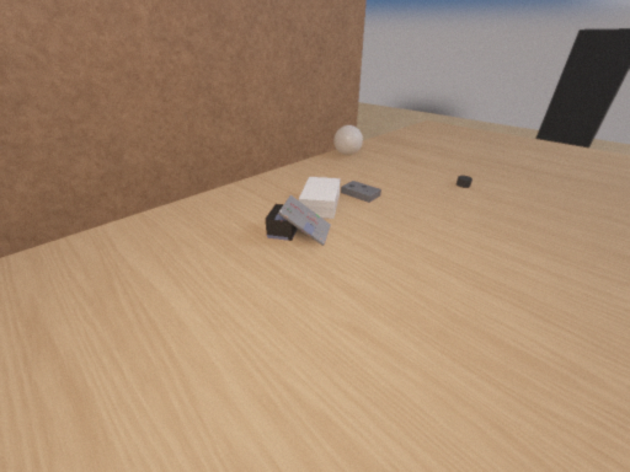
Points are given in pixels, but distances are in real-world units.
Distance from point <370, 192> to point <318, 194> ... 4 inches
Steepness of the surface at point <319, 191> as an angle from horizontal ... 0°
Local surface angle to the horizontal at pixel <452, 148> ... 0°
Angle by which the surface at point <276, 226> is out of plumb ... 1°
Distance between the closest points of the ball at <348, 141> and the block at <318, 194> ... 8 inches
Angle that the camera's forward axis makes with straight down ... 57°
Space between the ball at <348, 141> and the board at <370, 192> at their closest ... 6 inches
